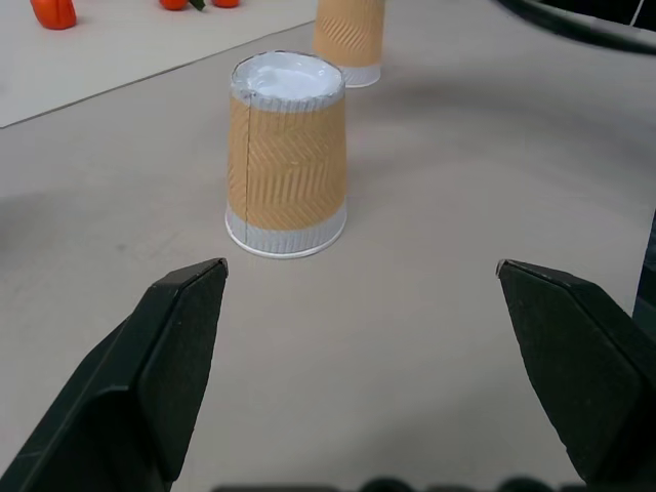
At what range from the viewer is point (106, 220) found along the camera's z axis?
235 millimetres

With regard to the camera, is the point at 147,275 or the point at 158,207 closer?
the point at 147,275

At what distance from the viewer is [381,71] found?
40.6cm

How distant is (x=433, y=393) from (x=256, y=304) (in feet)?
0.302

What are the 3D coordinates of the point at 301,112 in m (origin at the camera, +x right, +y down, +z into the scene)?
(-0.012, -0.059, 0.178)

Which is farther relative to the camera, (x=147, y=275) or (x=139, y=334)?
(x=147, y=275)

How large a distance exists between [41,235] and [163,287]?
197mm

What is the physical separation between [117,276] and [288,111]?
0.123m

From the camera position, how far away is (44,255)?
215 millimetres

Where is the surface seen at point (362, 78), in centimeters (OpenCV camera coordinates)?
(3.1, -15.6, 37.7)

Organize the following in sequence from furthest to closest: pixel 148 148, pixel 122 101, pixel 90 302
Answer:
1. pixel 122 101
2. pixel 148 148
3. pixel 90 302

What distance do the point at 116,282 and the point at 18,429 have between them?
7.5 centimetres

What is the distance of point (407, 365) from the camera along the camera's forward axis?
182 mm

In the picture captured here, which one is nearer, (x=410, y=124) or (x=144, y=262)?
(x=144, y=262)

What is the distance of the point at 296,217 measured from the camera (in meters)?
0.210

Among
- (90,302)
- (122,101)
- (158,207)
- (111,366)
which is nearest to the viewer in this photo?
(111,366)

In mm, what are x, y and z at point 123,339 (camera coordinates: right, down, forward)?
(-33, 15, 65)

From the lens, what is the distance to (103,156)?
0.906ft

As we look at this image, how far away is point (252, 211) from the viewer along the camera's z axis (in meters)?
0.211

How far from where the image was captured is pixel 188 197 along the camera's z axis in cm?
25.3

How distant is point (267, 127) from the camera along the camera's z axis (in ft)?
0.591

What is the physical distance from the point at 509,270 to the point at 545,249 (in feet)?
0.563

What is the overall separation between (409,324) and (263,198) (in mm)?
95
